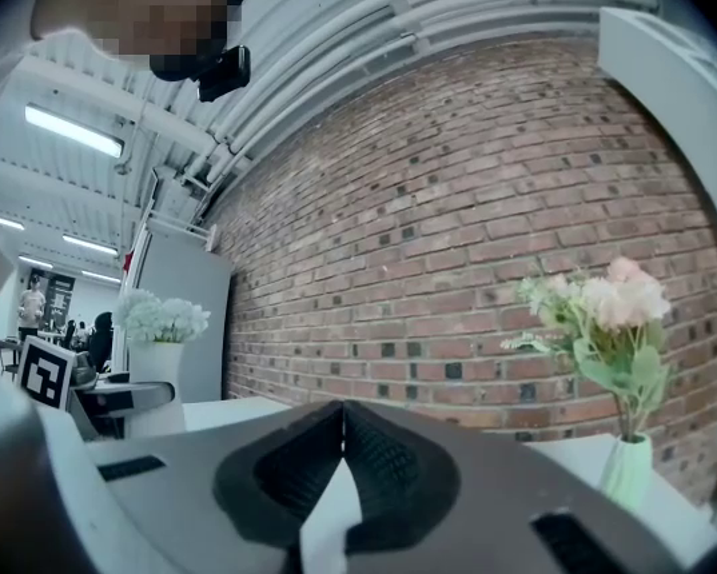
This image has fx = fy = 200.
The camera's distance to pixel (455, 150) comes out to fifty-nine centimetres.
In the real scene, pixel (417, 134) and pixel (267, 262) are separated by ninety-three centimetres, point to point.
Pixel (338, 238) is at a depth of seventy-seven centimetres.
Going straight from pixel (481, 347) to pixel (338, 238) covers sixty-one centimetres.
